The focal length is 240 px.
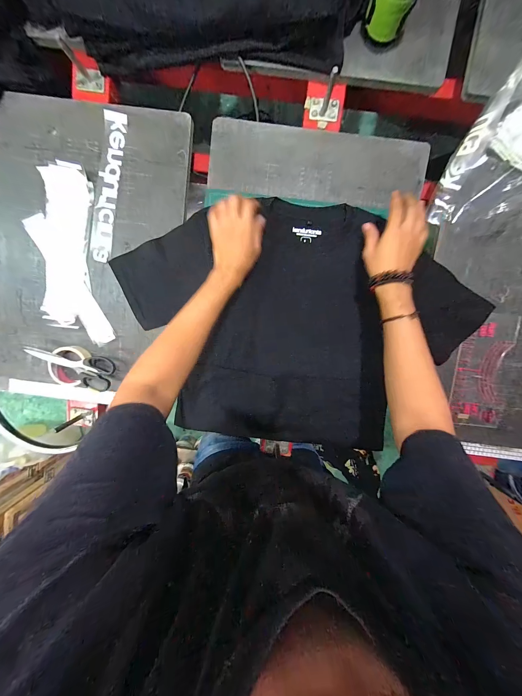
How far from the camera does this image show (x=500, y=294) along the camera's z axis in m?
0.529

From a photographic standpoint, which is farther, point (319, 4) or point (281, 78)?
point (281, 78)

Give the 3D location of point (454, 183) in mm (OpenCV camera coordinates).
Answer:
(405, -344, 503)

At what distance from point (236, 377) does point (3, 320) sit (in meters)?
0.561

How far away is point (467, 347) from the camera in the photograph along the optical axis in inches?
20.96

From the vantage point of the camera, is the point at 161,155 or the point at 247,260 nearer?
the point at 247,260

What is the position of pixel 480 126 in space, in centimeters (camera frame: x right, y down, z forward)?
(42.1, -42.6, 46.1)

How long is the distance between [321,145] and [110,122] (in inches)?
17.31

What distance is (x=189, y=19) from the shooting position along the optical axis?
45.3cm

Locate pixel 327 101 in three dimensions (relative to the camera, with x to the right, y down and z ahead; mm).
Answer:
(132, -492, 481)

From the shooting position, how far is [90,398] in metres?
0.606

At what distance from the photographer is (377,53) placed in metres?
0.486

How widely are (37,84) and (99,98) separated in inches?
6.16

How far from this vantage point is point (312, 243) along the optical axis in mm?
519

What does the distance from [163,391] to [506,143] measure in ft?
2.636

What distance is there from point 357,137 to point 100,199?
559 millimetres

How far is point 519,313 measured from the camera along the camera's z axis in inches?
20.74

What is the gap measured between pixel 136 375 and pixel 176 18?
2.196 ft

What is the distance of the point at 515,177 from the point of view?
46.5 centimetres

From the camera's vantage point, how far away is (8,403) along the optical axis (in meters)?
1.549

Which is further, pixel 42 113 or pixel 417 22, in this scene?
pixel 42 113
